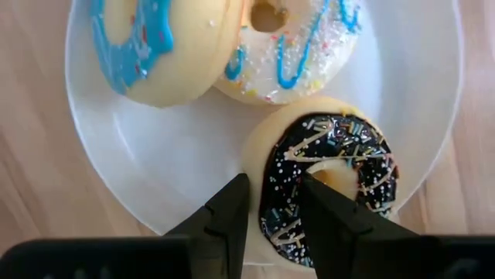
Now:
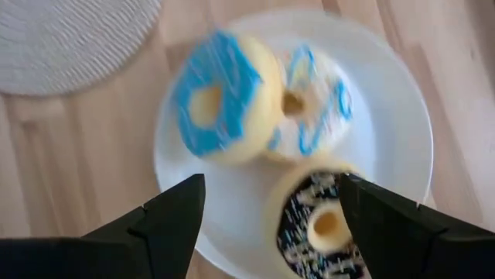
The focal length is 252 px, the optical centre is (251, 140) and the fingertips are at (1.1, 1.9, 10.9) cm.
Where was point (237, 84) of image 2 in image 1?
out of view
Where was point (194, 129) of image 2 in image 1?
[109, 48]
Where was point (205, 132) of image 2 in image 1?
[122, 50]
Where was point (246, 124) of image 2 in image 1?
[174, 20]
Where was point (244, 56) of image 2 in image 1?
out of view
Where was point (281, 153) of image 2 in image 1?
[247, 86]
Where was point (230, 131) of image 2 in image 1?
[150, 39]
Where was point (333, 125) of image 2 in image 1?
[330, 39]
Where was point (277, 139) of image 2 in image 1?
[240, 63]
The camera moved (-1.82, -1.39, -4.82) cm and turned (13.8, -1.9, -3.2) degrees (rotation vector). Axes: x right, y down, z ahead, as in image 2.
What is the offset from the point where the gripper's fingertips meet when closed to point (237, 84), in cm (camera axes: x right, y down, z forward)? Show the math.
Match in image 1: out of view, so can't triangulate
Estimated depth ≈ 14.7 cm
Right of the camera = (x - centre x) * depth / focal length = (237 - 251) * 14.7 / 252 = -0.8 cm
Down from the camera = (y - centre y) * depth / focal length = (84 - 140) * 14.7 / 252 = -3.3 cm
From the fingertips = (right, down, depth) - fingertips = (-0.8, -3.3, 14.7) - (1.1, 1.9, 10.9) = (-1.9, -5.2, 3.8) cm
Between the fingers? no
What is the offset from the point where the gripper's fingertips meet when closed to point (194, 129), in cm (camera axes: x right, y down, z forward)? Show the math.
Match in image 1: (109, 48)
Lens distortion: small
Corrected for the turn = (109, 48) rotated by (-13.8, 1.9, 3.2) degrees = (131, 106)
Shift in x = 131 - 194 = -63 px
Pixels from centre = 131 - 251 = -120 px
Depth = (focal length * move right - pixels from centre * move ahead) / shift = (252 * (-1.82) - (-120) * (-4.82)) / (-63) = (-458.64 - 578.4) / (-63) = -1037.04 / (-63) = 16.5 cm
Right of the camera = (x - centre x) * depth / focal length = (194 - 251) * 16.5 / 252 = -3.7 cm
Down from the camera = (y - centre y) * depth / focal length = (129 - 140) * 16.5 / 252 = -0.7 cm
From the fingertips = (right, down, depth) - fingertips = (-3.7, -0.7, 16.5) - (1.1, 1.9, 10.9) = (-4.8, -2.6, 5.6) cm
Between the fingers? no
